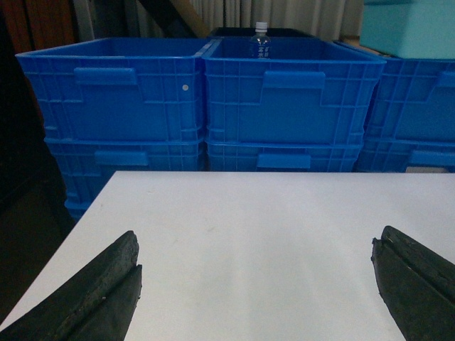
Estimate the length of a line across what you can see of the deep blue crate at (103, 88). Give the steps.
True span: about 30.2 cm
Edges: (33, 87), (204, 90)
Span in pixels = sqrt((204 - 33)^2 + (90 - 87)^2) = 171 px
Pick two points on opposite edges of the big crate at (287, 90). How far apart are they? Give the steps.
True span: about 29.5 cm
Edges: (207, 90), (371, 91)
Span in pixels = sqrt((371 - 207)^2 + (91 - 90)^2) = 164 px
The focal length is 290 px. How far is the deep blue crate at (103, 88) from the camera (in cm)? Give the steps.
Distance from the camera = focal length * true span / span in pixels = 290 * 30.2 / 171 = 51.2 cm
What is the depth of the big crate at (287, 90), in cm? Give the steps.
Distance from the camera = focal length * true span / span in pixels = 290 * 29.5 / 164 = 52.2 cm
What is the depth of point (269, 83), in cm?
49.0
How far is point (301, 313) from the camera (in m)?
0.309
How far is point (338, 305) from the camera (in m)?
0.320
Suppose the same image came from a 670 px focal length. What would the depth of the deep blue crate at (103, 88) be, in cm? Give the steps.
Distance from the camera = focal length * true span / span in pixels = 670 * 30.2 / 171 = 118.3 cm
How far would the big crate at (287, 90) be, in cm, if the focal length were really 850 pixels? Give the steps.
Distance from the camera = focal length * true span / span in pixels = 850 * 29.5 / 164 = 152.9 cm
